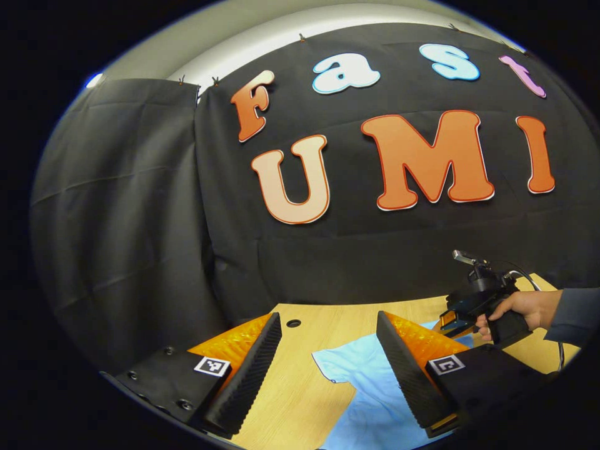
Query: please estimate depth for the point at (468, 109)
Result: around 0.331 metres
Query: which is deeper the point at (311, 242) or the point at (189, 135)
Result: the point at (189, 135)
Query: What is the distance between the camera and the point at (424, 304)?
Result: around 0.551 metres
